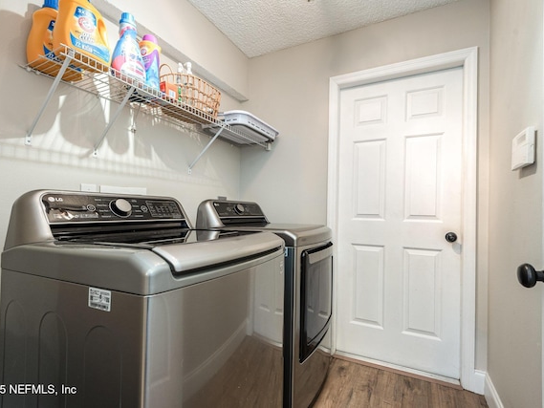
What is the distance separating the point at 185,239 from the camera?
921mm

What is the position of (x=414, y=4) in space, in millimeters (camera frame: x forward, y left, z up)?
(1769, -935, 1309)

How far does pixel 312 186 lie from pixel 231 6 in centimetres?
135

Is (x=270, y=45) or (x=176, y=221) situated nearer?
(x=176, y=221)

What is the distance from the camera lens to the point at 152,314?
0.56m

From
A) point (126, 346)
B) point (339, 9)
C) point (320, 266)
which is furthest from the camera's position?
point (339, 9)

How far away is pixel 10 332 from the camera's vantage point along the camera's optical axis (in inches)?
31.8

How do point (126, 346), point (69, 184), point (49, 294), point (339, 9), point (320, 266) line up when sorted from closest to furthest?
point (126, 346)
point (49, 294)
point (69, 184)
point (320, 266)
point (339, 9)

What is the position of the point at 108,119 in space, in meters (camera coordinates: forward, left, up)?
(1.35, 0.80, 0.41)

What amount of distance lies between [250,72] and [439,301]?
7.61 ft

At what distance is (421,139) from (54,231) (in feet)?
6.71

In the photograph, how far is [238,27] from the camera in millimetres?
2000

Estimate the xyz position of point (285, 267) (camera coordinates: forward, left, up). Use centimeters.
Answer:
(126, -6, -29)

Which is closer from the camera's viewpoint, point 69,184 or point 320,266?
point 69,184

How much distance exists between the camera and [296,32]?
2072mm

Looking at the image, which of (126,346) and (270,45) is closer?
(126,346)

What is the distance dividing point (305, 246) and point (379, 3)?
1.66 meters

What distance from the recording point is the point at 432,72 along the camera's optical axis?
1.85 metres

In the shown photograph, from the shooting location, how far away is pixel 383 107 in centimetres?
199

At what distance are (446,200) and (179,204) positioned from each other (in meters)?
1.66

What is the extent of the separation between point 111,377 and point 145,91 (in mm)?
1078

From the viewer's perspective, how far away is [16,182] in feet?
3.36

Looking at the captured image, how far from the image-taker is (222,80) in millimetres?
2081
